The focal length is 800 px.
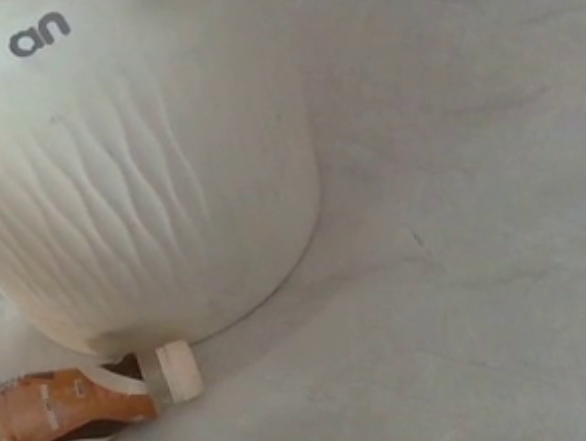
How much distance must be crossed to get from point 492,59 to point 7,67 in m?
0.369

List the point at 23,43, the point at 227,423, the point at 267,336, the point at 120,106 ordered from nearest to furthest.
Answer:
the point at 23,43 → the point at 120,106 → the point at 227,423 → the point at 267,336

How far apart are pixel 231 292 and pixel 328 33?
263 mm

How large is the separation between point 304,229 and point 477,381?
131 millimetres

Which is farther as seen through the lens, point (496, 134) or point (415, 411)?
point (496, 134)

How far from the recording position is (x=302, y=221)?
473mm

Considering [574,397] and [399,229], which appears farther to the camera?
[399,229]

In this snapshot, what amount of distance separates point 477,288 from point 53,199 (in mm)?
233

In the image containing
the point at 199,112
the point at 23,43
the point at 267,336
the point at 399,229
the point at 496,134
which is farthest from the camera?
the point at 496,134

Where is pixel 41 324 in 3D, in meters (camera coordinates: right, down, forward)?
(-0.152, 0.063, 0.464)

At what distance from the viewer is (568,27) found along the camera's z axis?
0.563 metres

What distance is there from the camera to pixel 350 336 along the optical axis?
1.455ft

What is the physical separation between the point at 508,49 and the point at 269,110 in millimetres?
233

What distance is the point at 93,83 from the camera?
0.971 feet

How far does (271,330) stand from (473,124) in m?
0.188

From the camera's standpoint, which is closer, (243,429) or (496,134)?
(243,429)

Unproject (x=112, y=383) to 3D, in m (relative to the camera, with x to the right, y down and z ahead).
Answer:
(-0.095, 0.086, 0.409)

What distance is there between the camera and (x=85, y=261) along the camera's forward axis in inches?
14.97

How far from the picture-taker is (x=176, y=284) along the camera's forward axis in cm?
40.8

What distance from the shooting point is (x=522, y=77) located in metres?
0.544

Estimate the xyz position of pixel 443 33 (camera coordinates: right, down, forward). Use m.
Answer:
(0.103, -0.132, 0.591)

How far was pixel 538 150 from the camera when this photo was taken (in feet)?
1.644

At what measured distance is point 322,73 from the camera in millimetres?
592
